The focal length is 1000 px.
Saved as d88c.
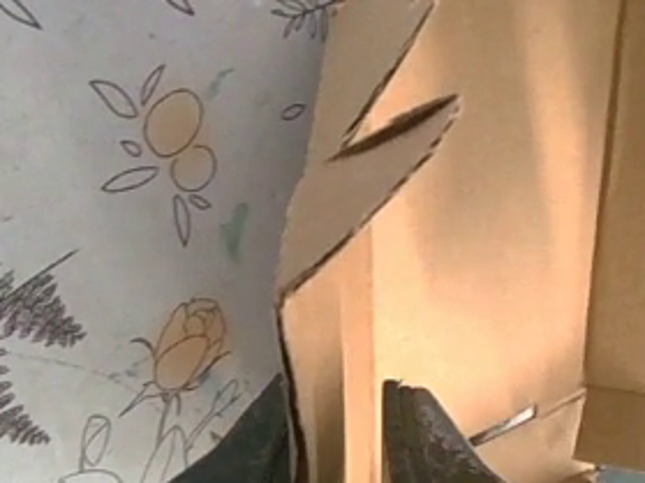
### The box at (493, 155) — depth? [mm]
231

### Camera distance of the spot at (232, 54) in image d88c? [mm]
183

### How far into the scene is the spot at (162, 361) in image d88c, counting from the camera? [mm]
191

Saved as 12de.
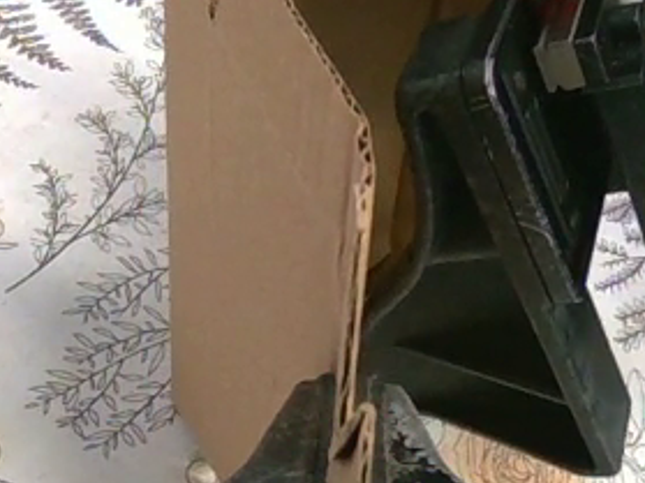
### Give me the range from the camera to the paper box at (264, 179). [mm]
153

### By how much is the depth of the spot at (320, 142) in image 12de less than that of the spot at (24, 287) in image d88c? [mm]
35

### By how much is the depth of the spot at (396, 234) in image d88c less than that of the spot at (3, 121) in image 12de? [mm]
68

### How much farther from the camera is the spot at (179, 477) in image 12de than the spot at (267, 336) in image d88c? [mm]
34

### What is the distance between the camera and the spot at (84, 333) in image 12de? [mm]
258

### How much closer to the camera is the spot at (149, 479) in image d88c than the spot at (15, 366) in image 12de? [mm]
51

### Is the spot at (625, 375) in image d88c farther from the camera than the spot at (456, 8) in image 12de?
Yes

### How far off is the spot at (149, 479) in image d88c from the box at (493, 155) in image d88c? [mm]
106

